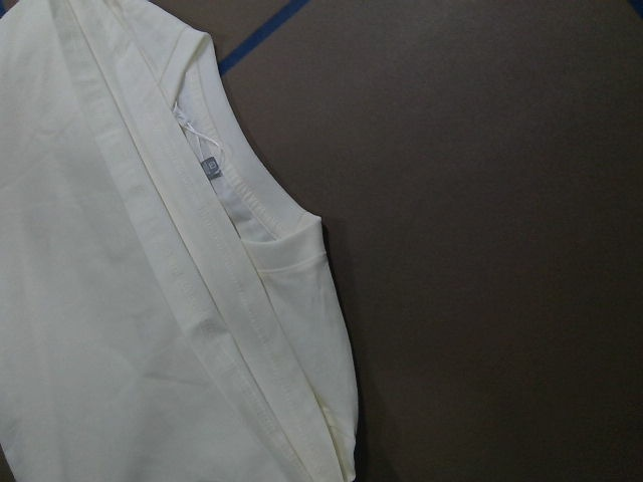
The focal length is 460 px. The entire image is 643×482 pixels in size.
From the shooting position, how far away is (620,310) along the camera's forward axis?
0.239m

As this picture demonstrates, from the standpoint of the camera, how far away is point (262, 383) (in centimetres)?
30.7

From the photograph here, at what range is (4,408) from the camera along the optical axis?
405mm

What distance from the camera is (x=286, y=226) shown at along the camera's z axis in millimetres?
311

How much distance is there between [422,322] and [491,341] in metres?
0.039

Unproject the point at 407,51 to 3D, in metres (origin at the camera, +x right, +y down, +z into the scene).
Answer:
(0.052, -0.116, 0.287)

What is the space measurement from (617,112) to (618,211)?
0.052 meters

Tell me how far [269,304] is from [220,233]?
0.062 meters

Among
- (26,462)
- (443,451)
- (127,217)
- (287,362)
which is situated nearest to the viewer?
(443,451)

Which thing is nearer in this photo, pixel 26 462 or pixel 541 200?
pixel 541 200

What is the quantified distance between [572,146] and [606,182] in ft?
0.085

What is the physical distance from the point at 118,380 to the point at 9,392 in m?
0.129

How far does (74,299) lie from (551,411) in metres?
0.353

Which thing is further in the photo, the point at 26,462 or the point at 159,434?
the point at 26,462

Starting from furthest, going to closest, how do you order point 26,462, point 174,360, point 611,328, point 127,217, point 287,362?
point 26,462 → point 127,217 → point 174,360 → point 287,362 → point 611,328

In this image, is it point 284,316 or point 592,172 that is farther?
point 284,316

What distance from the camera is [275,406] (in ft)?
0.991

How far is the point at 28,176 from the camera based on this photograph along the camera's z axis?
1.346ft

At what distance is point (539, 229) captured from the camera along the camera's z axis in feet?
0.838

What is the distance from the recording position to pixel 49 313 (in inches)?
15.33

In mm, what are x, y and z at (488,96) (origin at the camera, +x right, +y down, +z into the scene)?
(96, -83, 269)

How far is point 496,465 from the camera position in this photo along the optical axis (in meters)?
0.256

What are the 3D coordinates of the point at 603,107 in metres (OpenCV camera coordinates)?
(0.150, -0.070, 0.247)
